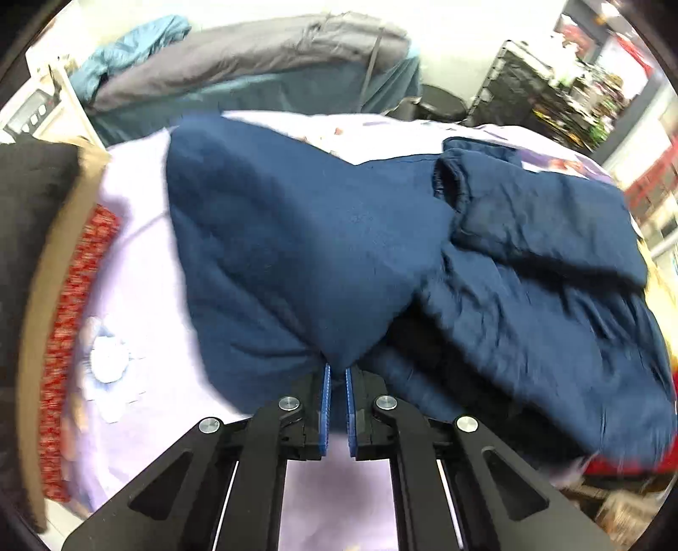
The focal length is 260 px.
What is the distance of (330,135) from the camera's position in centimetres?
40.4

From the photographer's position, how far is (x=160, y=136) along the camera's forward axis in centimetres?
38.8

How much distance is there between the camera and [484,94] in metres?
0.98

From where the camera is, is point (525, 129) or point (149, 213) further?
point (525, 129)

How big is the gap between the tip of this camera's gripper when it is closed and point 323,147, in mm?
375

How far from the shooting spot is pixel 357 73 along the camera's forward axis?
0.64 metres

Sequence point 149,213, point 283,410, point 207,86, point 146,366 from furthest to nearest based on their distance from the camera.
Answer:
point 207,86 → point 149,213 → point 146,366 → point 283,410

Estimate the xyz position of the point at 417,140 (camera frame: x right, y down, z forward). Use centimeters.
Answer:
(15.2, -27.9, 42.9)

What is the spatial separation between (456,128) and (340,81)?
45.3 centimetres

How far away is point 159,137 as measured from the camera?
1.269 ft

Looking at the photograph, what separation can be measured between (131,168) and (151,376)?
395 millimetres

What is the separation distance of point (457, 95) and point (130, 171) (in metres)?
1.72

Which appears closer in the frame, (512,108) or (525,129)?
(525,129)

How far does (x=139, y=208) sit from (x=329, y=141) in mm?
337

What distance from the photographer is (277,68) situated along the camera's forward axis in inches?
24.49

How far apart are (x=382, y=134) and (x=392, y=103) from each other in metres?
0.65

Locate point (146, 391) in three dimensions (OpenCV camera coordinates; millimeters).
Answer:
(-229, 125, 231)

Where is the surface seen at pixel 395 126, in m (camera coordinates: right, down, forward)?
(0.112, -0.314, 0.436)

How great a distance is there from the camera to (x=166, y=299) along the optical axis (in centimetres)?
27.5

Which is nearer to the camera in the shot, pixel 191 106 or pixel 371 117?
pixel 371 117

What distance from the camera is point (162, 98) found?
0.68 meters

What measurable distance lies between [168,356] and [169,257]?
0.432 feet

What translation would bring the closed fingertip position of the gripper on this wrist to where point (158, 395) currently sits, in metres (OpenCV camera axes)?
(-0.210, 0.092, 0.102)

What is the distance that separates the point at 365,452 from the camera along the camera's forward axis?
0.230ft

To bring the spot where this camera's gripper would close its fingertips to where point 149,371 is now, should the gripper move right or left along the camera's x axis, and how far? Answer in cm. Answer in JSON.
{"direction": "left", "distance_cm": 22.6}

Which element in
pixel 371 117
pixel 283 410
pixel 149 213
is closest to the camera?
pixel 283 410

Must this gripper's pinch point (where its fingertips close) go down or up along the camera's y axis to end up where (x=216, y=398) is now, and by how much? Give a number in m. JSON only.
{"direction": "down", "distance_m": 0.087}
